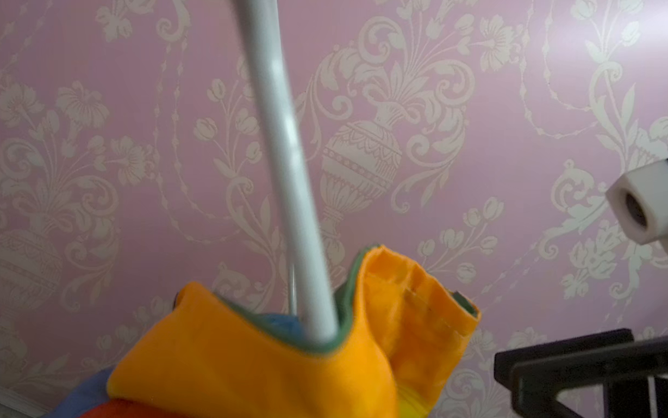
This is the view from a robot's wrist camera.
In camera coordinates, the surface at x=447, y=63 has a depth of thirty-five centimetres.
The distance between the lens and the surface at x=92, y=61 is thirty-six centimetres.
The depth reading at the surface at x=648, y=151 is thirty-seven centimetres.
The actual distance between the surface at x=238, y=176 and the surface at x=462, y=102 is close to twenty-four centimetres.
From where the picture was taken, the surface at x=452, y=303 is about thirteen centimetres away.
